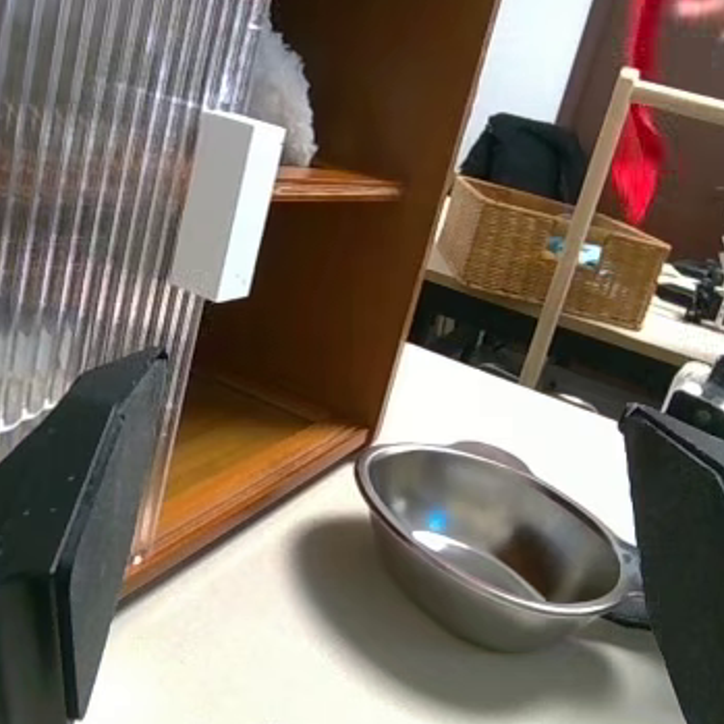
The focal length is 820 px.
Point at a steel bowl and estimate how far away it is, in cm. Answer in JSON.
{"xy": [486, 544], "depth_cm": 45.2}
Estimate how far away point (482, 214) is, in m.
1.136
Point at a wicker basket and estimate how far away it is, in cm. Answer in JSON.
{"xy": [496, 233], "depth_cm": 114.1}
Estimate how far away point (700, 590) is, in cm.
9.0
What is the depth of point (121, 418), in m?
0.088
